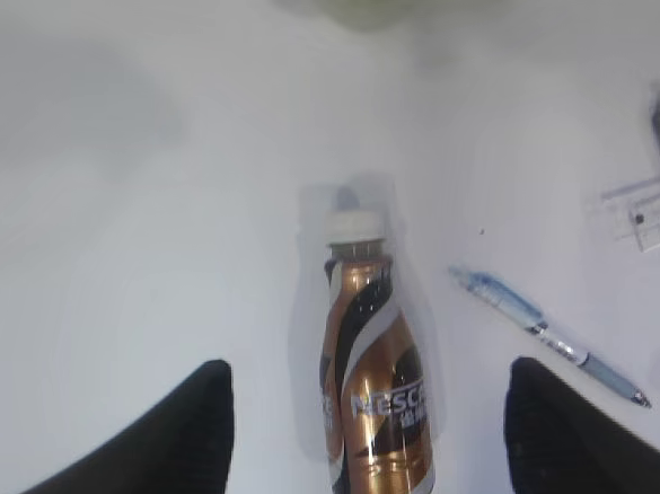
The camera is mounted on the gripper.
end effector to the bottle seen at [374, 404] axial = 5.3 in.
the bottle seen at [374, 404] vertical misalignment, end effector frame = 3.9 in down.
